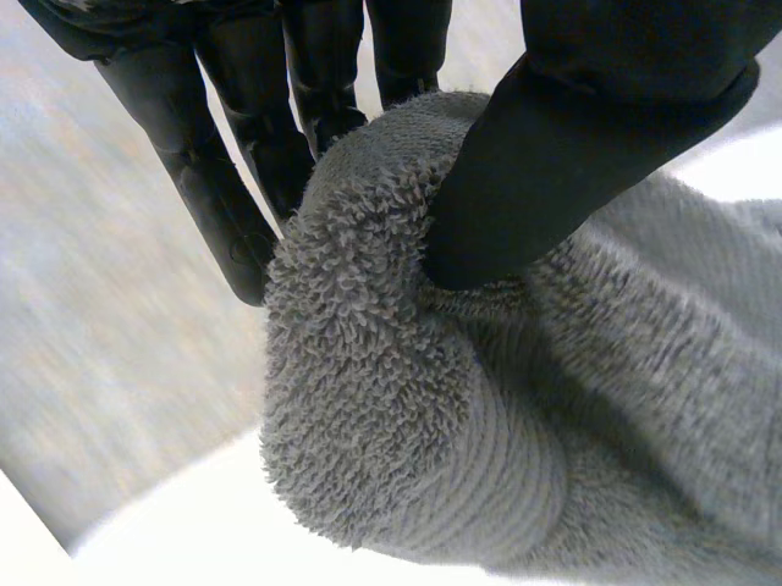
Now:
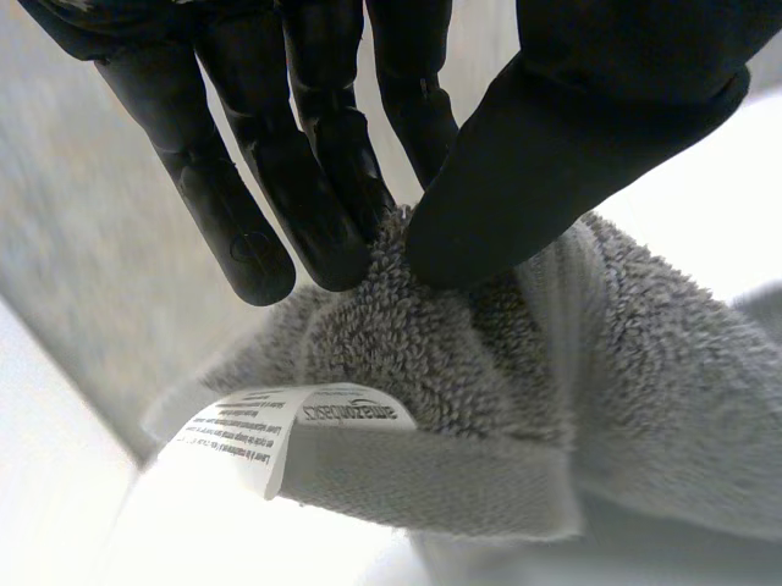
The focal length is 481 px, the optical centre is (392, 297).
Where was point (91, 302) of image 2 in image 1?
[22, 372]
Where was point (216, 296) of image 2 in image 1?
[169, 364]
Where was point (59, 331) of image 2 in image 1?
out of view
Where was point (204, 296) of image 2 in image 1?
[155, 364]
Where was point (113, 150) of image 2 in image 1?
[59, 205]
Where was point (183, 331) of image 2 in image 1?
[129, 405]
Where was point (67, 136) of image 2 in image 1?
[8, 190]
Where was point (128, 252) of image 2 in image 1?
[70, 315]
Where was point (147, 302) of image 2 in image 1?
[88, 372]
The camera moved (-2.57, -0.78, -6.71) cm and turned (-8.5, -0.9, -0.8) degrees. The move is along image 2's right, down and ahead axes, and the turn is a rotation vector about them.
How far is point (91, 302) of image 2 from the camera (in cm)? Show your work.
Same point in image 1: (22, 372)
Lens distortion: small
Without the rotation = (22, 372) rotated by (8.5, 0.9, 0.8) degrees = (37, 295)
Disparity in x = 37 - 91 = -54 px
Pixels from centre = 37 - 392 = -355 px
Depth = (focal length × move right - pixels from centre × move ahead) / disparity = (481 × (-2.57) - (-355) × (-6.71)) / (-54) = (-1236.17 - 2382.05) / (-54) = -3618.22 / (-54) = 67.0 cm
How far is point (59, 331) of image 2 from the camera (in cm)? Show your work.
Same point in image 1: out of view, so can't triangulate
Depth by eye ≈ 66.0 cm
